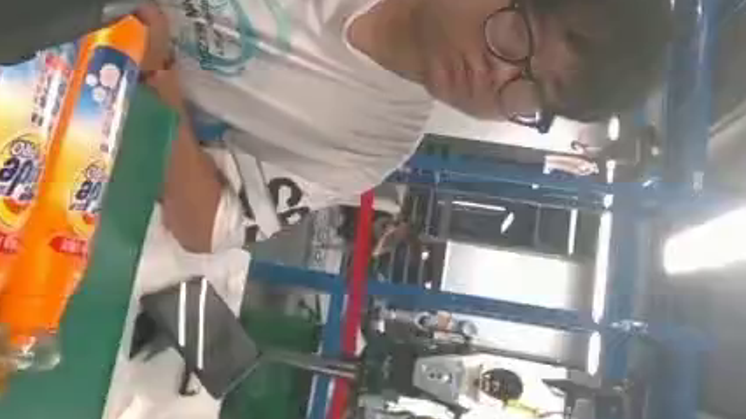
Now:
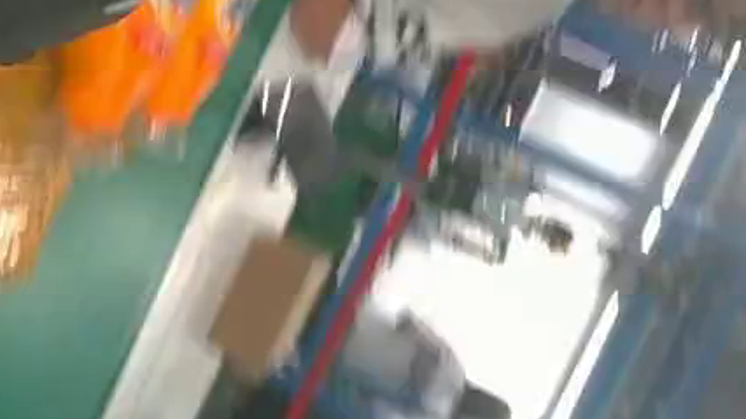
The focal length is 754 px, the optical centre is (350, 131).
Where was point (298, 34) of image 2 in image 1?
[173, 226]
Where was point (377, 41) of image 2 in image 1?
[256, 215]
